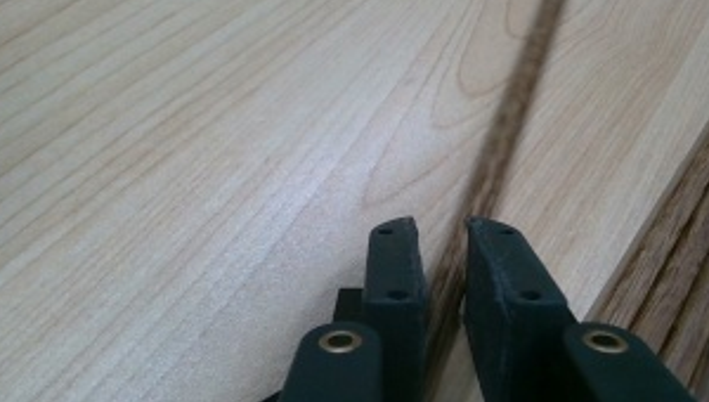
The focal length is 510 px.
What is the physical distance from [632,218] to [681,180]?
0.065 ft

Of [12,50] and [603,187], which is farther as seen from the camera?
[12,50]

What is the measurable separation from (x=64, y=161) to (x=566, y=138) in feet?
0.42

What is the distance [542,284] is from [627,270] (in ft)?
0.17

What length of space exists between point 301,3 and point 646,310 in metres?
0.13

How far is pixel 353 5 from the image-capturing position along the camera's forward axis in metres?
0.16

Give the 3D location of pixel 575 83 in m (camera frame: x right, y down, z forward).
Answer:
(0.064, -0.034, 0.147)

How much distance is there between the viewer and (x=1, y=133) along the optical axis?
5.32 inches

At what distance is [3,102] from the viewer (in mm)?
140

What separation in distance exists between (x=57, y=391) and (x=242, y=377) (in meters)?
0.04

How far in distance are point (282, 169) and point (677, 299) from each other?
0.10m

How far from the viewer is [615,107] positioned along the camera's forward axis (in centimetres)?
14.2

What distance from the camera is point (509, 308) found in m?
0.07

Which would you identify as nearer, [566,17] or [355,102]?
[355,102]

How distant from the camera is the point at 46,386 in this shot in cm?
10.2

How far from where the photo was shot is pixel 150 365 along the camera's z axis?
0.10 m

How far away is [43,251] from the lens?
11.7 cm

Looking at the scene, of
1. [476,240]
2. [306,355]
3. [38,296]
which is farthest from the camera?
[38,296]

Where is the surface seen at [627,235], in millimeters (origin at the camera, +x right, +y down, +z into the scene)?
(66, 8, 120)

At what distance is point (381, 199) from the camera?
12.5 centimetres

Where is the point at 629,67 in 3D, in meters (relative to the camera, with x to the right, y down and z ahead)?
(0.083, -0.040, 0.151)

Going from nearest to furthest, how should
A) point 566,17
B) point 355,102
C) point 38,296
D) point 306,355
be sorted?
1. point 306,355
2. point 38,296
3. point 355,102
4. point 566,17

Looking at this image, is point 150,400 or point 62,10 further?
point 62,10
